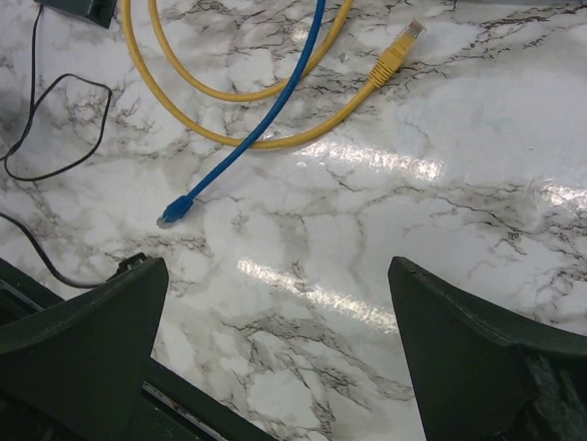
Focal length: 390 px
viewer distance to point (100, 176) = 15 inches
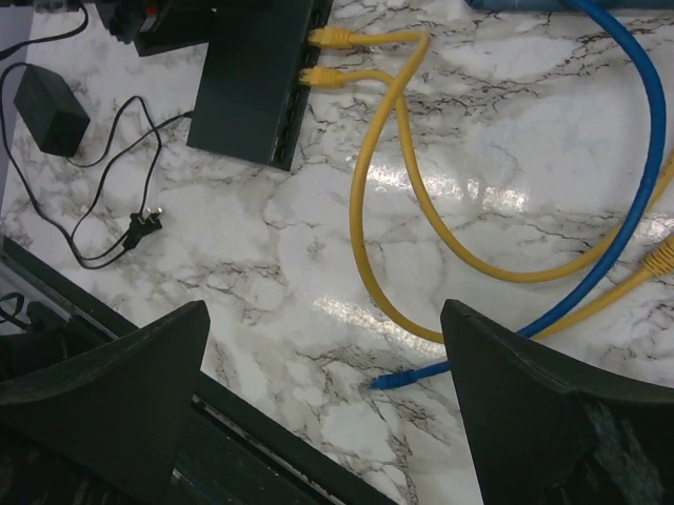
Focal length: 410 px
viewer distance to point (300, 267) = 12 inches
